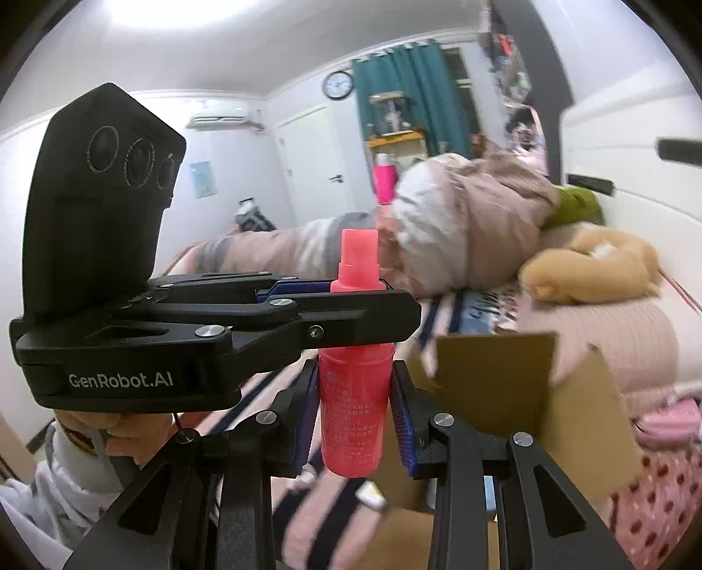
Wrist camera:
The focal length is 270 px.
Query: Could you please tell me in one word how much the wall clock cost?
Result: Unknown
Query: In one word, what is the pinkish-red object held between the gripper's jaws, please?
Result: Bottle
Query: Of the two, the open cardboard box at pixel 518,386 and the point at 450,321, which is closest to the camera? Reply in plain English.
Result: That's the open cardboard box at pixel 518,386.
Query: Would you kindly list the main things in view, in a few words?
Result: Gripper, bottle, cardboard box, bed, bedding, plush toy, clock, curtain, door, air conditioner
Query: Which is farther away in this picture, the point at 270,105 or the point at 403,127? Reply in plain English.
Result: It would be the point at 270,105.
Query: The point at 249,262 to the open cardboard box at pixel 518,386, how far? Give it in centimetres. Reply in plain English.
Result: Straight line: 81.6 centimetres.
